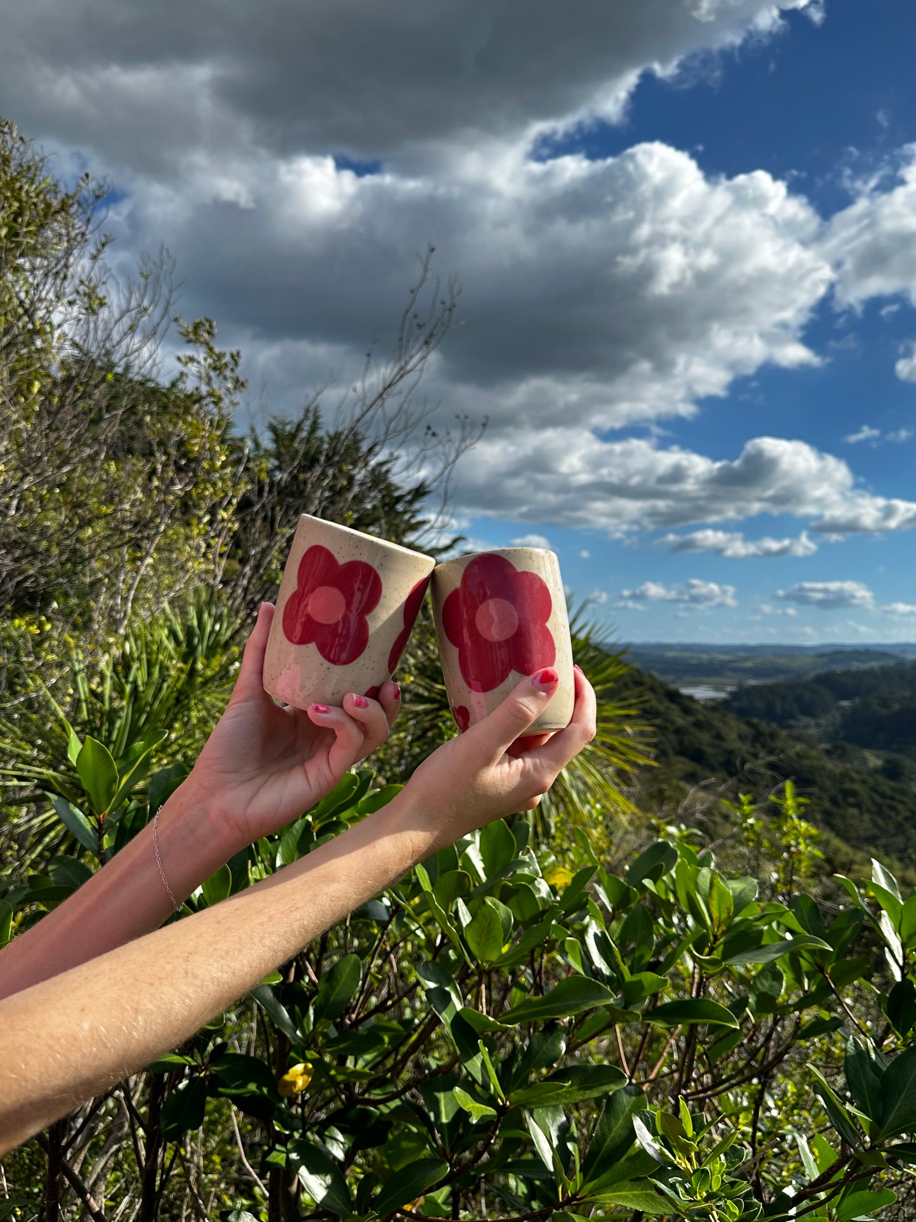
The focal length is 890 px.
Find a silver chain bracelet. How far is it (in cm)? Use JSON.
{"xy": [160, 862], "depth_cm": 49.8}
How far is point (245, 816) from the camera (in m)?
0.520
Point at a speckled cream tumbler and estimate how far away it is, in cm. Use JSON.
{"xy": [342, 614], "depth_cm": 51.2}
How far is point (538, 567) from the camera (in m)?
0.522
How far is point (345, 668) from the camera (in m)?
0.515
